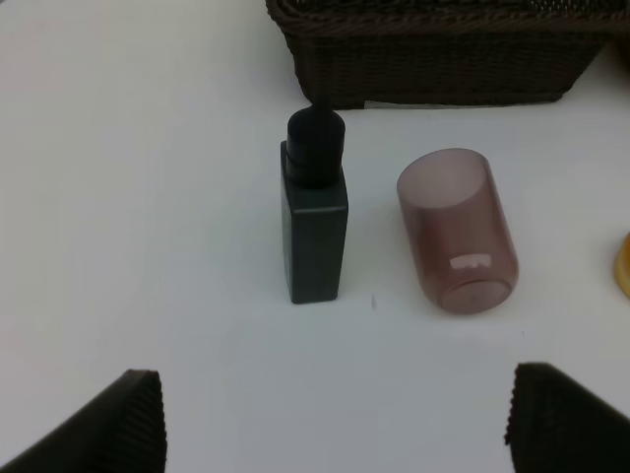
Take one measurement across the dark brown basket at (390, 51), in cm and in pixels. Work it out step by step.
Real size ≈ 24.5 cm
Edges: (292, 54), (597, 54)
Size in pixels = 597 - 292 = 305 px
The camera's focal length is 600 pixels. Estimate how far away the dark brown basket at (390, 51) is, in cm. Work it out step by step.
Depth = focal length × real size / size in pixels = 600 × 24.5 / 305 = 48.2 cm
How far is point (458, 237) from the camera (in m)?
0.386
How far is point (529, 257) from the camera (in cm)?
44.5
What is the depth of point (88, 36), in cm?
59.4
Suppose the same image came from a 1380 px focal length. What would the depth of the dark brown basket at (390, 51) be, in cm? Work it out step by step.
Depth = focal length × real size / size in pixels = 1380 × 24.5 / 305 = 110.9 cm
